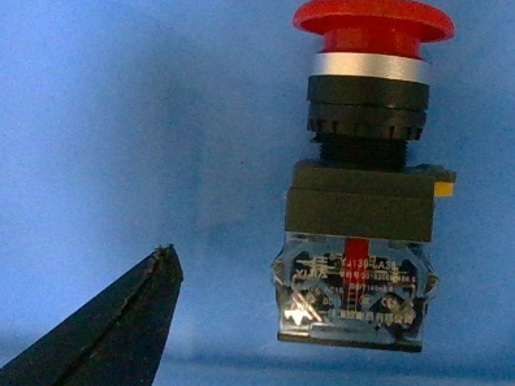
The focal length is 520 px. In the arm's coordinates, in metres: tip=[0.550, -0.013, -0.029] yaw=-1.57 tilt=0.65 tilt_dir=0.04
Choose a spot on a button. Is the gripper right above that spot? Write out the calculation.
Button: pixel (364, 182)
Where the gripper would land: (375, 248)
Error right in the image ≈ -0.003 m
Error up in the image ≈ 0.014 m
Image right, in the arm's axes = (cos(yaw), sin(yaw)) = (cos(-1.57), sin(-1.57)) = (0.001, -1.000)
Image up, in the arm's axes = (-sin(yaw), cos(yaw)) = (1.000, 0.001)
Move = error right × image right + error up × image up = -0.003 × (0.001, -1.000) + 0.014 × (1.000, 0.001) = (0.014, 0.003) m
Goal = tip + move = (0.550, -0.013) + (0.014, 0.003) = (0.564, -0.010) m
Distance to move = √(0.014² + 0.003²) = 0.014 m
Lined up (within 0.02 m)? 0.014 < 0.02, so yes
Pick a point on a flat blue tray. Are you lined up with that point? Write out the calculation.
Flat blue tray: pixel (73, 85)
Where the gripper would land: (375, 248)
Error right in the image ≈ -0.084 m
Error up in the image ≈ 0.041 m
Image right, in the arm's axes = (cos(yaw), sin(yaw)) = (cos(-1.57), sin(-1.57)) = (0.001, -1.000)
Image up, in the arm's axes = (-sin(yaw), cos(yaw)) = (1.000, 0.001)
Move = error right × image right + error up × image up = -0.084 × (0.001, -1.000) + 0.041 × (1.000, 0.001) = (0.041, 0.084) m
Goal = tip + move = (0.550, -0.013) + (0.041, 0.084) = (0.591, 0.071) m
Distance to move = √(0.041² + 0.084²) = 0.093 m
Lined up (within 0.02 m)? 0.093 ≥ 0.02, so no
